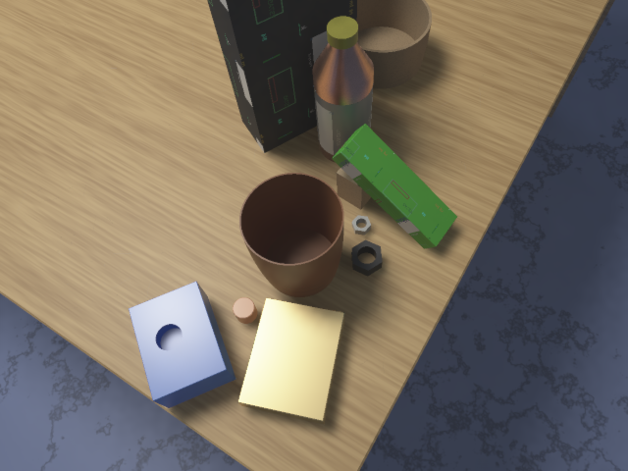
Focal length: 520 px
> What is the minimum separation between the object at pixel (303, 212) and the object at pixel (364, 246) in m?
0.014
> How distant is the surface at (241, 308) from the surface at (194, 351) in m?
0.069
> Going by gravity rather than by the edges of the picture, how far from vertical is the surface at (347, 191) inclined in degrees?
0
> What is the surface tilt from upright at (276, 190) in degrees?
1
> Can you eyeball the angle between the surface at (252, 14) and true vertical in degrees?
0
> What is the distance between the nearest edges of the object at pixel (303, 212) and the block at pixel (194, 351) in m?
0.063
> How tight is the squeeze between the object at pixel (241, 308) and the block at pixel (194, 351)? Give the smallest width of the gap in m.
0.022
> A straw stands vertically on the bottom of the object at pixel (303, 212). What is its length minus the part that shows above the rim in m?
0.105
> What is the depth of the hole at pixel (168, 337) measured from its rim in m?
0.015
